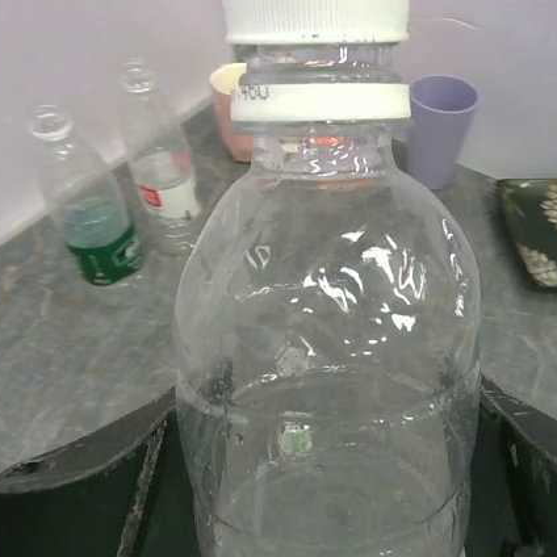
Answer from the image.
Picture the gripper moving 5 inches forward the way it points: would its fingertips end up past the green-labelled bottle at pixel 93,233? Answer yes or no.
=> No
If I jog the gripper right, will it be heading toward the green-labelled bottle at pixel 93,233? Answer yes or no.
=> No
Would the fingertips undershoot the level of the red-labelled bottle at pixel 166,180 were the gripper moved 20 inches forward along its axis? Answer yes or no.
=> No
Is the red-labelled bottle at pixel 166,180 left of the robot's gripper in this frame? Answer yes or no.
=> Yes
